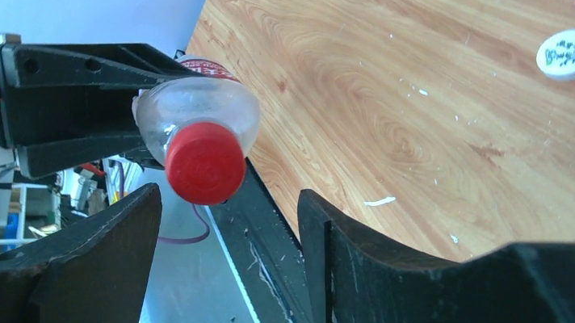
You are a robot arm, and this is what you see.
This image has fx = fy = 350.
**Question:** Which direction, left or right in the image, do you nudge the red cap at pixel (206,159) to move it farther from the white cap at pixel (563,51)?
**Answer:** left

**Question:** Suppose the frame were flipped horizontally; would the white cap at pixel (563,51) then be rightward of the red cap at pixel (206,159)?
**Answer:** no

**Question:** Pulled directly away from the camera, would the red cap at pixel (206,159) lead the way ahead of the white cap at pixel (563,51)?
**Answer:** no

**Question:** If this scene were split into depth-ordered layers for compositing, would the layer for the white cap at pixel (563,51) sit below the layer for the red cap at pixel (206,159)?
**Answer:** yes

**Question:** If the photo were a map with north at the top, would the white cap at pixel (563,51) be south of the red cap at pixel (206,159)?
**Answer:** no

